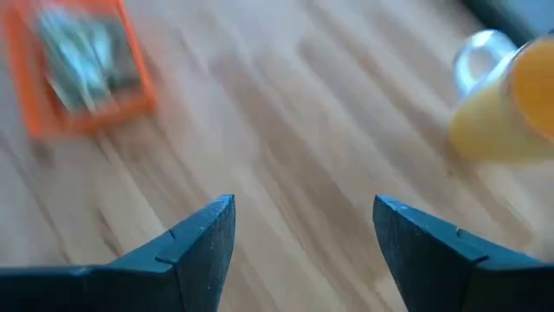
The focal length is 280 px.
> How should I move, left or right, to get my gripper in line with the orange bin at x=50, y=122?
left
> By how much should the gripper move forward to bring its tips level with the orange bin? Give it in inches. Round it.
6 inches
